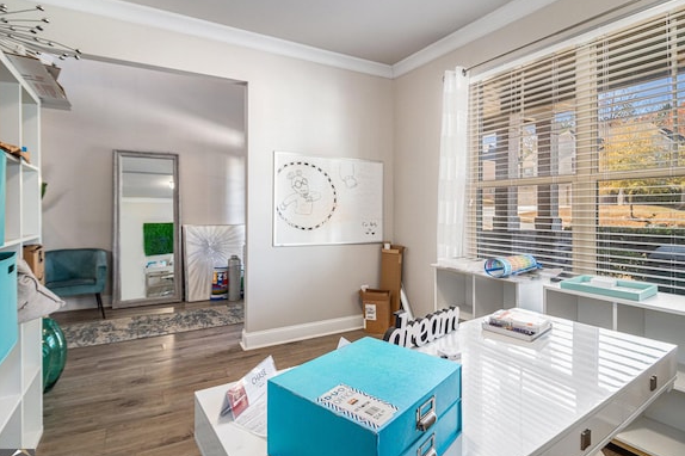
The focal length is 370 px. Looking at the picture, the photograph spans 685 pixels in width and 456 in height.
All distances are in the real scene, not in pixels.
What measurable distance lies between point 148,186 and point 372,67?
3.14 m

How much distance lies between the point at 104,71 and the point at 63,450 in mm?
4320

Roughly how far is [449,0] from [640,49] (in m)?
1.18

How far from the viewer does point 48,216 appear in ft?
14.1

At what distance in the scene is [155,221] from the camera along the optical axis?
4.62 meters

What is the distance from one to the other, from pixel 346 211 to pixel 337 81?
1235mm

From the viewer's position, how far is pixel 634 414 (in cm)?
103

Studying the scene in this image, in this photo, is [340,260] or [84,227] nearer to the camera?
[340,260]

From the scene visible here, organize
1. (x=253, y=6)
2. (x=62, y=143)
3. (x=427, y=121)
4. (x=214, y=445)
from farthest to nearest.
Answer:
(x=62, y=143) > (x=427, y=121) > (x=253, y=6) > (x=214, y=445)

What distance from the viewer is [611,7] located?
201cm

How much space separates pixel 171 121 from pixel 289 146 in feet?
8.21

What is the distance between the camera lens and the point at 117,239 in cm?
442

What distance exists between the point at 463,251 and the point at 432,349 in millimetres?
1830

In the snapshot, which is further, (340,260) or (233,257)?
(233,257)

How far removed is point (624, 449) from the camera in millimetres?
1807

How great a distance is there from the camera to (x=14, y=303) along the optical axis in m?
1.23

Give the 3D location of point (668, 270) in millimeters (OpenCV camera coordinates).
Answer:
(1618, 209, 1832)

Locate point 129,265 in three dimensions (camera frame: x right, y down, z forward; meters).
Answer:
(-2.59, 0.46, 4.48)

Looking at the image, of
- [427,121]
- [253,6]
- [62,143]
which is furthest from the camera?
[62,143]

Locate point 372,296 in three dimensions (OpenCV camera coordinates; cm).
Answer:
(28, 64, 345)

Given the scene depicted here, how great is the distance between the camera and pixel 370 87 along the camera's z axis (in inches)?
142

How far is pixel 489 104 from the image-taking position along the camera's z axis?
2.76 m

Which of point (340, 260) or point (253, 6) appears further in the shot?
point (340, 260)
